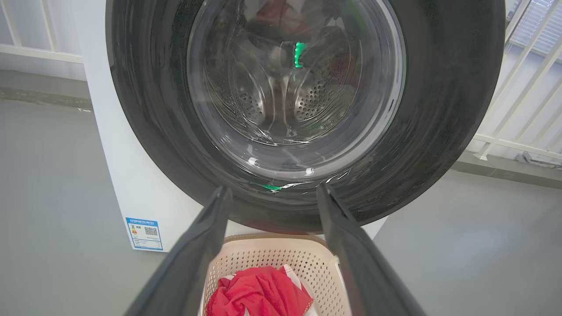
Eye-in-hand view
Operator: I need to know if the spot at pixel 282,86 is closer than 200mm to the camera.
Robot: no
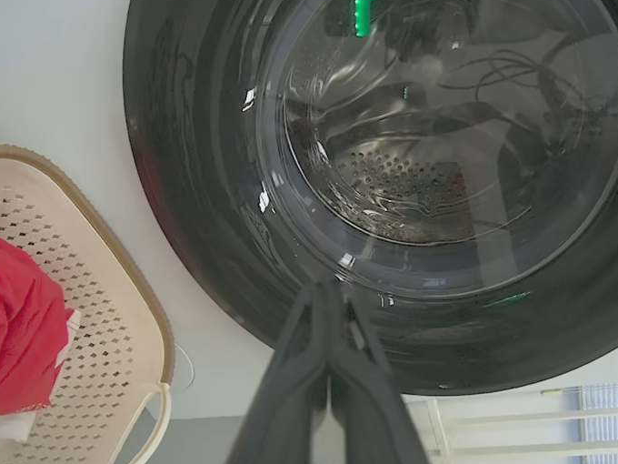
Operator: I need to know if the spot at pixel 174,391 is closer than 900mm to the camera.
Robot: yes
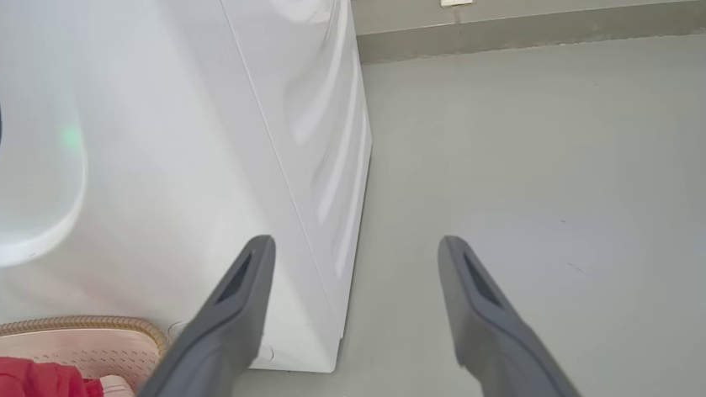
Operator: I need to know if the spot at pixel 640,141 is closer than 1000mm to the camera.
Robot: yes
